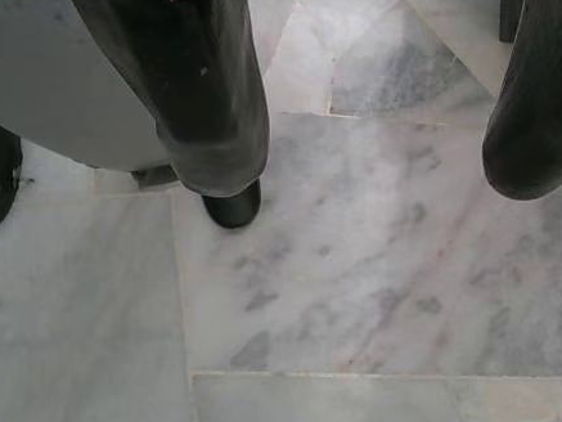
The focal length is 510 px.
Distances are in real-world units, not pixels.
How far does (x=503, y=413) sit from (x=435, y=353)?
0.367 feet

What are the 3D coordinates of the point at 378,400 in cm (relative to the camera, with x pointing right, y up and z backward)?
(11.6, -22.4, -59.8)

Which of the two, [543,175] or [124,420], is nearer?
[543,175]

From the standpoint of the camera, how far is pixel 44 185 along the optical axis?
0.612 metres

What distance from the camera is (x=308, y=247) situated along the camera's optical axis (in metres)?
0.611

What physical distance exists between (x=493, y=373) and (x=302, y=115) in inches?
15.52

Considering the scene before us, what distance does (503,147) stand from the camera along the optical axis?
89 mm

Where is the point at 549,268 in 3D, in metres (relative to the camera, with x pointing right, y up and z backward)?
(0.343, -0.074, -0.616)

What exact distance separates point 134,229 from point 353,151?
0.275 m

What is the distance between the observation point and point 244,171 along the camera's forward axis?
0.305ft

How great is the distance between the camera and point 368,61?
63.0cm

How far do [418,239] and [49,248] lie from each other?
432 millimetres

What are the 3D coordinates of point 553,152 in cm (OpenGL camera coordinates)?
(4.5, 1.0, -7.8)

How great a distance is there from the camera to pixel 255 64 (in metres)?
0.087

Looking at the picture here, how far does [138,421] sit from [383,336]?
29.3 cm

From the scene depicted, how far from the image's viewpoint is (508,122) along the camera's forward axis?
84mm

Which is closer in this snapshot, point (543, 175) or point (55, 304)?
point (543, 175)

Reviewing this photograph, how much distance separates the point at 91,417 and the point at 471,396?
1.434ft

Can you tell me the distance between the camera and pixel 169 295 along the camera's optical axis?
1.984 feet

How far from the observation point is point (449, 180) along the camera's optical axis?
621mm

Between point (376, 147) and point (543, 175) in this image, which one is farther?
point (376, 147)
